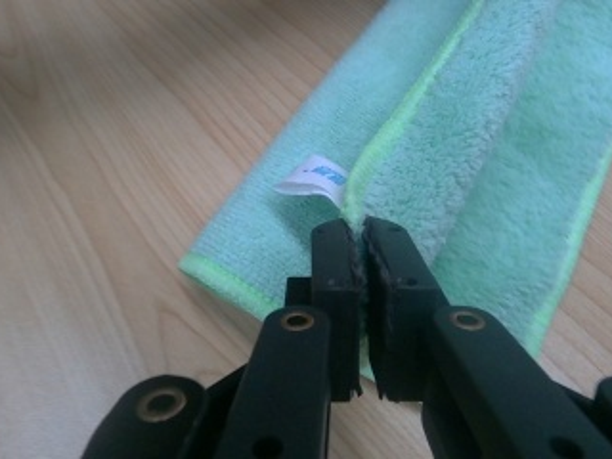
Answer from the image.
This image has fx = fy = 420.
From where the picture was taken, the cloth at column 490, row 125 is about 6.3 in away.
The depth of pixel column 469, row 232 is 6.0 in.
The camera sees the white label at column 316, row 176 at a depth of 6.3 in.
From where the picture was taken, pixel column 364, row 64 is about 7.7 in away.
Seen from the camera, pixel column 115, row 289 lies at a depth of 6.4 in.
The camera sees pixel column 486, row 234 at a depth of 5.9 in.
